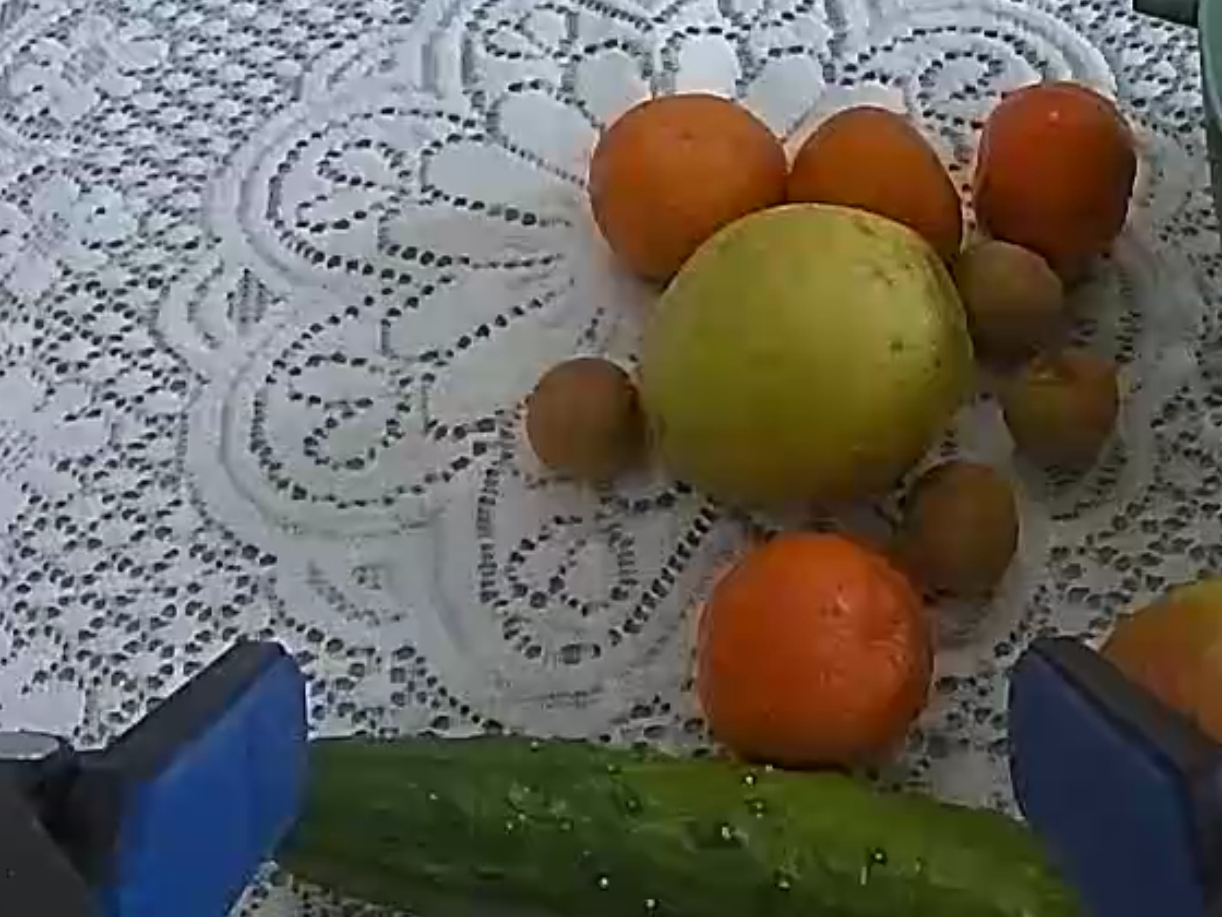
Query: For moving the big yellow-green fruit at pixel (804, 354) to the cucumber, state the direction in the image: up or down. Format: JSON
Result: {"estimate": "down"}
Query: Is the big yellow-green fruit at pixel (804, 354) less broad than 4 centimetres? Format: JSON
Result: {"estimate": false}
